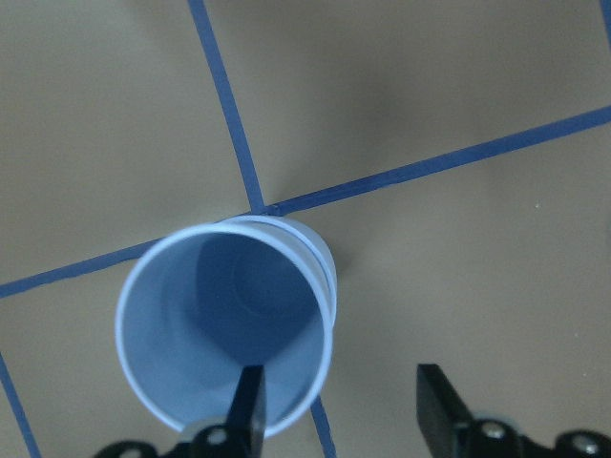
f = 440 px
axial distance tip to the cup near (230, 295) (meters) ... 0.138
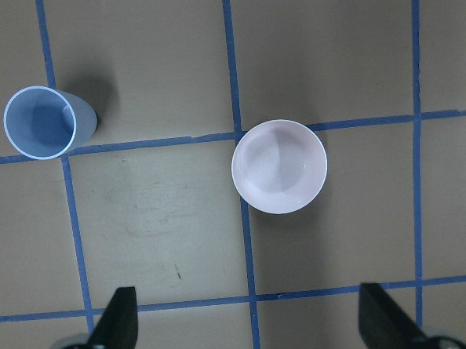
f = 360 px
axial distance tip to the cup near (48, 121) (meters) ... 0.317
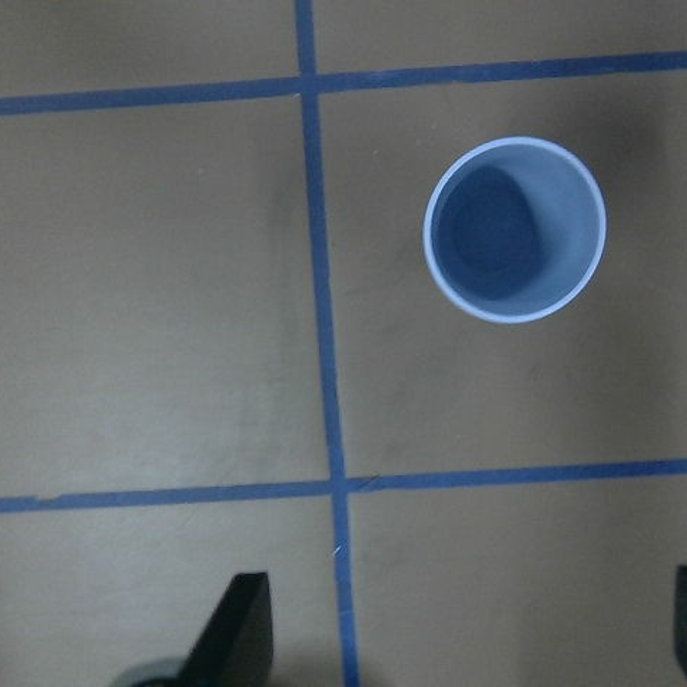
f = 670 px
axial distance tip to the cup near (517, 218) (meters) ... 0.244
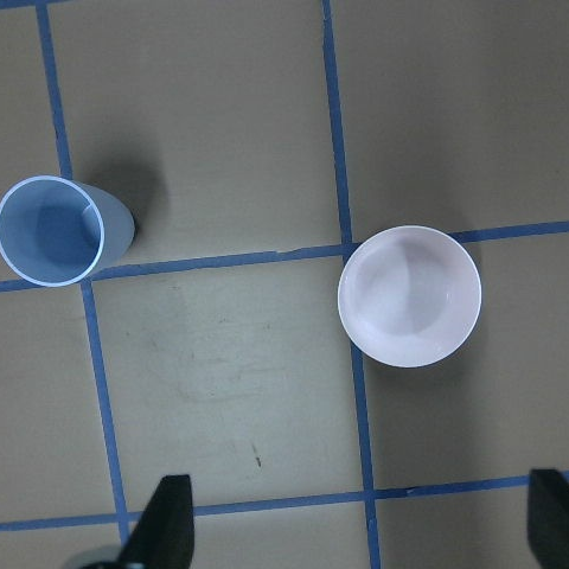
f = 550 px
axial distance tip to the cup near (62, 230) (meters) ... 0.320
